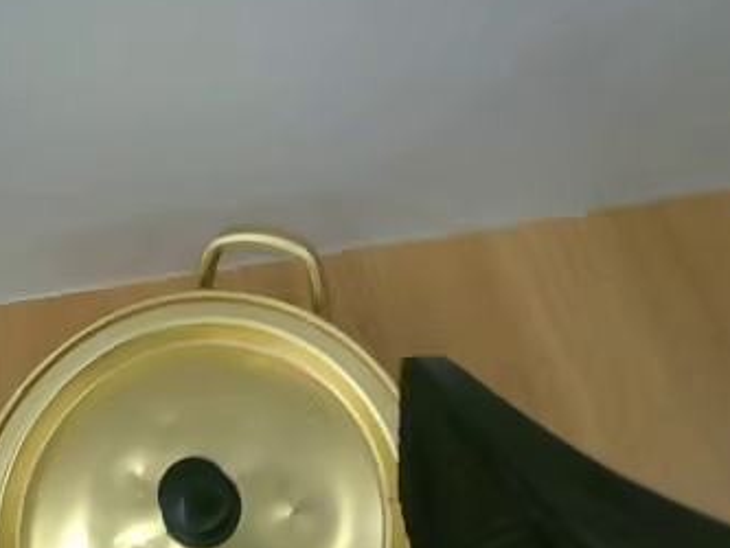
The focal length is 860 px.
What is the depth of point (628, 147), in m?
0.385
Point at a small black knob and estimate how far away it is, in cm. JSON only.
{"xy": [200, 500], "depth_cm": 28.0}
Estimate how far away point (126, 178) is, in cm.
35.3
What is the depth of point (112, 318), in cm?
34.4
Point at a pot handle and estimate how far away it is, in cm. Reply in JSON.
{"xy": [244, 237], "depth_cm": 34.0}
